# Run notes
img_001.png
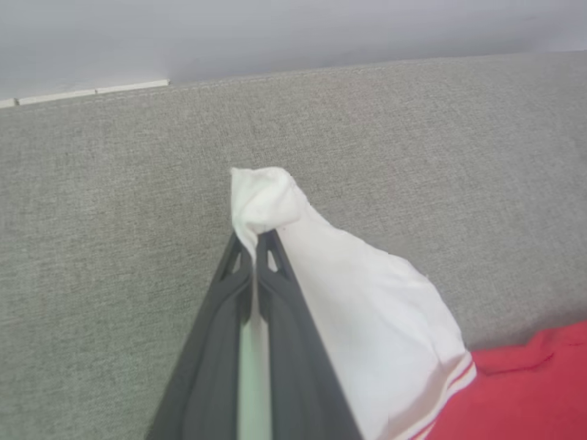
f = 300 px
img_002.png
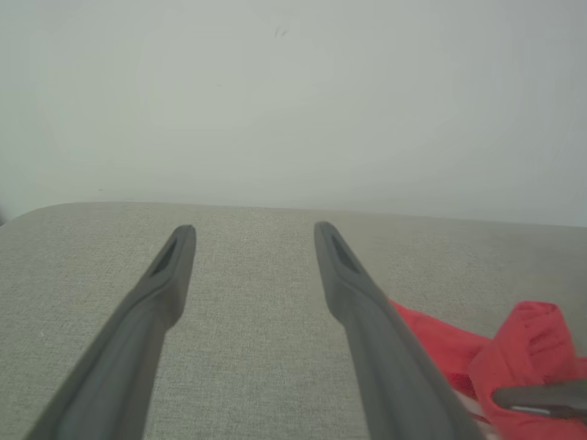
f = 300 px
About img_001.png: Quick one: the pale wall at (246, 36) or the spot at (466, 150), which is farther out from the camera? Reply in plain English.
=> The pale wall at (246, 36) is the more distant one.
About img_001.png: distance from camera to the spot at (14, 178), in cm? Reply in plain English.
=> Roughly 14.3 centimeters.
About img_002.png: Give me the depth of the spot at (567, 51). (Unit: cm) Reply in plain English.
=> The spot at (567, 51) sits about 54.0 centimeters away.
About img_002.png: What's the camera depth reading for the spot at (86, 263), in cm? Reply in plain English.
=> Around 31.6 centimeters.
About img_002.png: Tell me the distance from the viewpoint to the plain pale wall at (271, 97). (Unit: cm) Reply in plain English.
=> Its depth is about 55.0 centimeters.
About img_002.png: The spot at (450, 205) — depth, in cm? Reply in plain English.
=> It's roughly 69.0 centimeters from the lens.
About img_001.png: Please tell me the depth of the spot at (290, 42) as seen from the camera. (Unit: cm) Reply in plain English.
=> Somewhere near 32.5 centimeters.
